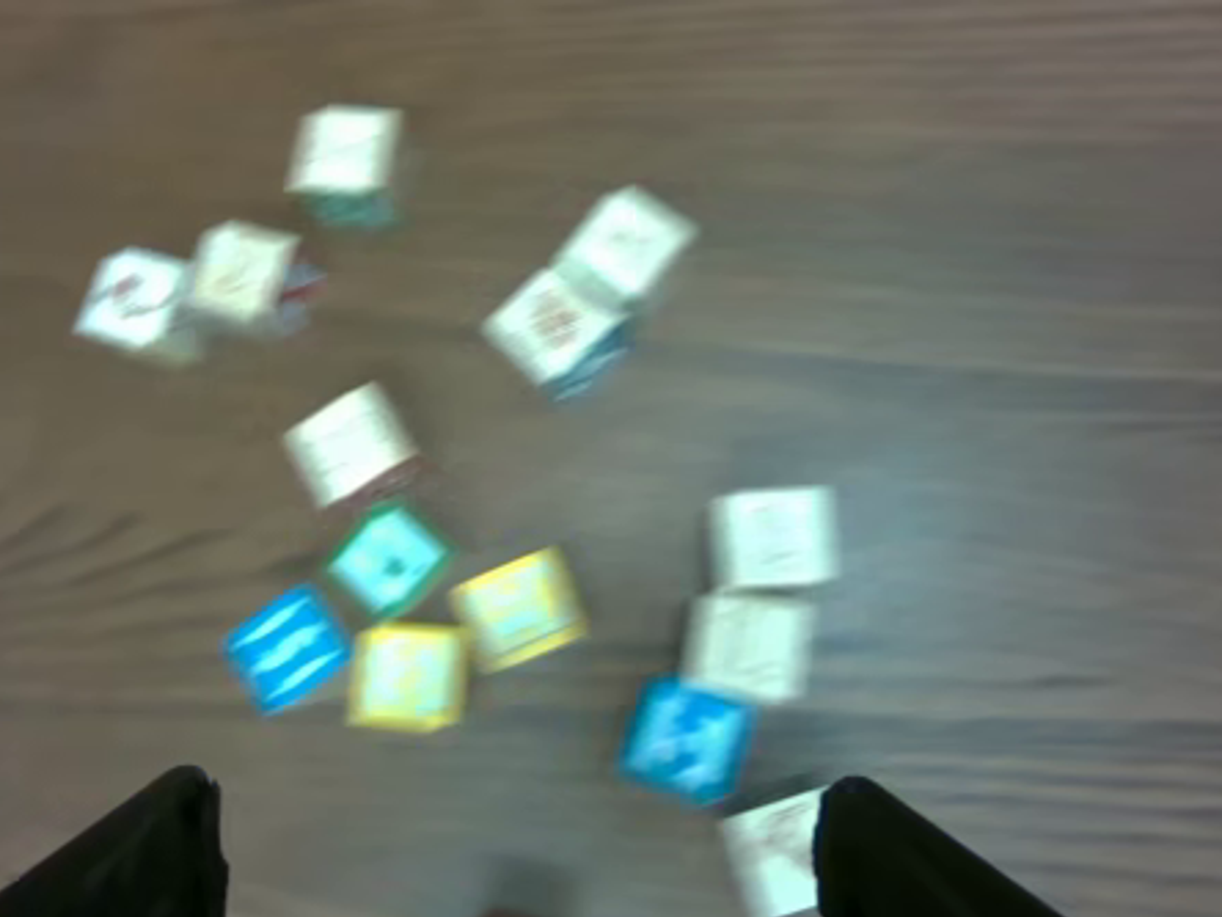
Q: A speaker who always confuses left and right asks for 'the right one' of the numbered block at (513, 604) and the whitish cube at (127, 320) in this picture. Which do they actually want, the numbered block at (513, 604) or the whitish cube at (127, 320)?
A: The whitish cube.
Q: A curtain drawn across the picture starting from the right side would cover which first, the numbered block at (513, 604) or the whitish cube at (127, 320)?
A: The numbered block.
